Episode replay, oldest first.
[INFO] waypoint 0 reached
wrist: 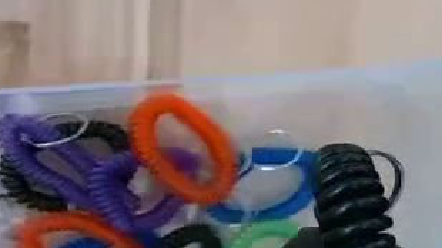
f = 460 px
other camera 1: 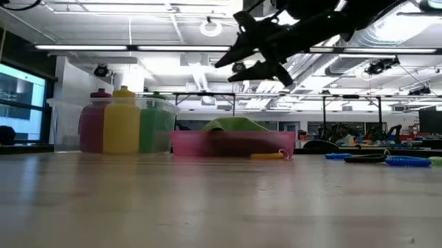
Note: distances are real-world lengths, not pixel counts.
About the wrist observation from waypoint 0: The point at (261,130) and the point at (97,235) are 8.9 cm apart.
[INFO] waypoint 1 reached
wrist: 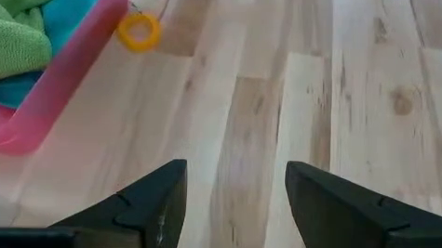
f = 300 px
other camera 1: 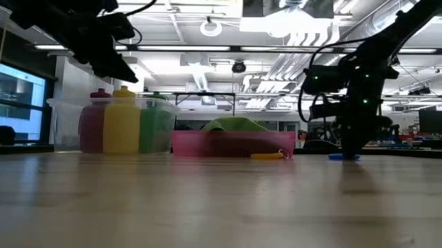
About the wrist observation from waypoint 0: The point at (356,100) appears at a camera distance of 23.6 cm.
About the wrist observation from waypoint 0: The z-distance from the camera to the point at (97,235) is 19.9 cm.
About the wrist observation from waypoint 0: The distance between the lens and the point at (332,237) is 8.4 cm.
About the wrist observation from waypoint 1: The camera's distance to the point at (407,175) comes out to 25.6 cm.
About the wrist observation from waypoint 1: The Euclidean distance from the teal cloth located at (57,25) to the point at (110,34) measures 4.9 cm.
